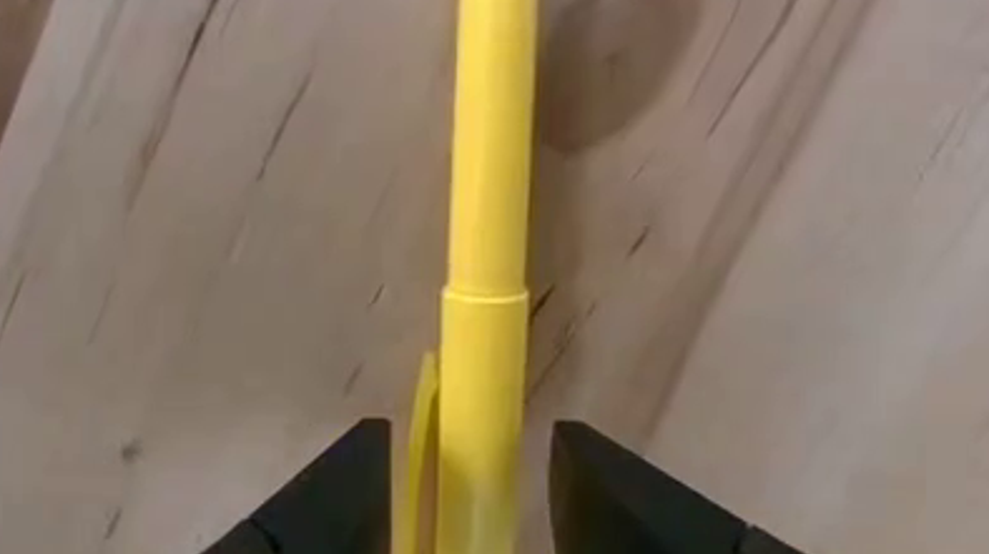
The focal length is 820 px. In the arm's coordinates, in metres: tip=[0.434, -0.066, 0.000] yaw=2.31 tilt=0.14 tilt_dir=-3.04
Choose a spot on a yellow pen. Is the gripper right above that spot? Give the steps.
Yellow pen: pixel (493, 114)
Where the gripper would land: (484, 462)
Error right in the image ≈ -0.001 m
Error up in the image ≈ 0.045 m
Image right, in the arm's axes = (cos(yaw), sin(yaw)) = (cos(2.31), sin(2.31)) = (-0.674, 0.739)
Image up, in the arm's axes = (-sin(yaw), cos(yaw)) = (-0.739, -0.674)
Move = error right × image right + error up × image up = -0.001 × (-0.674, 0.739) + 0.045 × (-0.739, -0.674) = (-0.033, -0.031) m
Target = tip + move = (0.434, -0.066) + (-0.033, -0.031) = (0.401, -0.097) m
Length of the move = √((-0.033)² + (-0.031)²) = 0.045 m
Lined up (within 0.02 m)? 0.045 ≥ 0.02, so no
